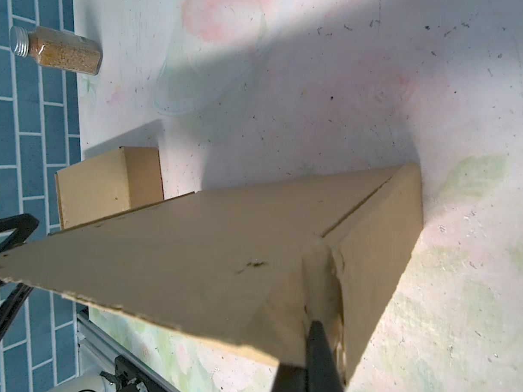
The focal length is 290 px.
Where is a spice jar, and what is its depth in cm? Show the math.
Position in the image: (57, 49)
Endpoints: (51, 66), (58, 31)
Span in the image = sqrt((58 - 51)^2 + (66 - 31)^2) = 36 px
Actual span: about 5.8 cm
Distance from the camera = focal length * actual span / span in the image = 290 * 5.8 / 36 = 46.7 cm
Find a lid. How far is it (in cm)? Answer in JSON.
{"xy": [20, 42], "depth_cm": 46.1}
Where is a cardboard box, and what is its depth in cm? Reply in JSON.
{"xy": [112, 183], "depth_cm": 43.9}
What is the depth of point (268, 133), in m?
0.328
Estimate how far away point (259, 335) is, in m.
0.071
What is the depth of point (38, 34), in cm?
47.7
